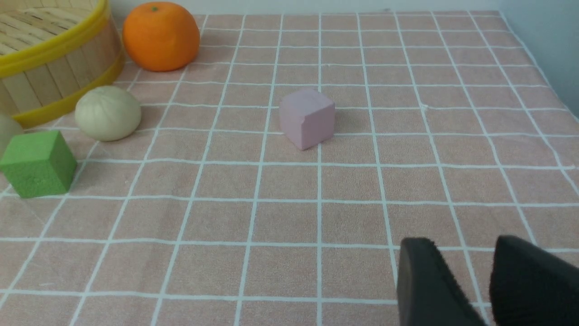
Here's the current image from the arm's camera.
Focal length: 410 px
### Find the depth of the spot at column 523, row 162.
Around 30.6 cm

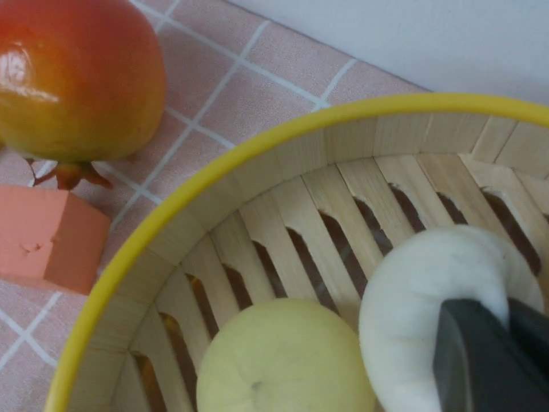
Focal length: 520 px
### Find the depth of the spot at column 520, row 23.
Around 16.4 cm

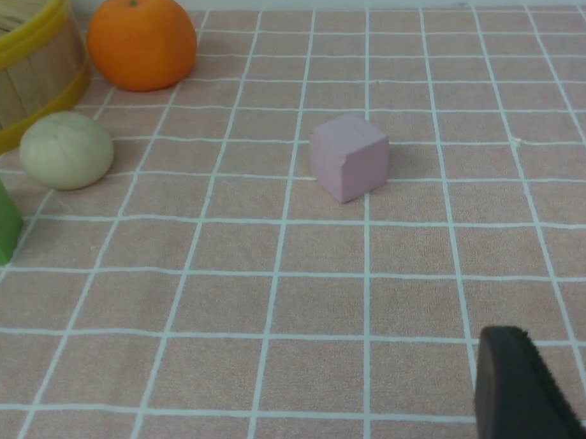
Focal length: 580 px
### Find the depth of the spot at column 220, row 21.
Around 49.7 cm

